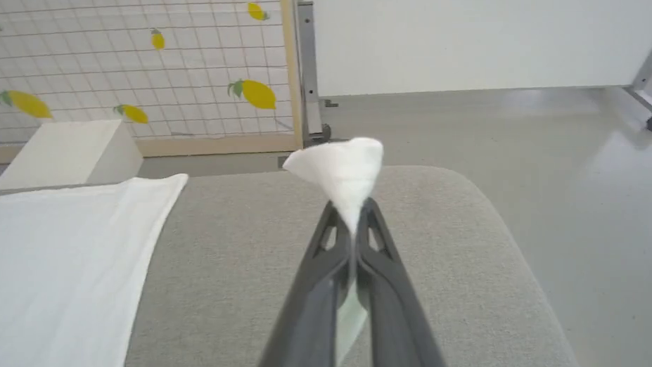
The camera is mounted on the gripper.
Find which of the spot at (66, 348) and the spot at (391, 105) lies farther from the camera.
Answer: the spot at (391, 105)
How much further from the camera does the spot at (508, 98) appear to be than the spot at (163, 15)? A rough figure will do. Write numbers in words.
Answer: forty-five centimetres
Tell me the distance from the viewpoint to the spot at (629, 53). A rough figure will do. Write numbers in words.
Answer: one hundred five centimetres
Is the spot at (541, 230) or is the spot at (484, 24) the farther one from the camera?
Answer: the spot at (484, 24)
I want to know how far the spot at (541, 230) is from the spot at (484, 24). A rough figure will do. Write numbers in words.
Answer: sixty-one centimetres
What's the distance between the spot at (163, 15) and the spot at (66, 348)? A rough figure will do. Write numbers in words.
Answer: sixty-nine centimetres
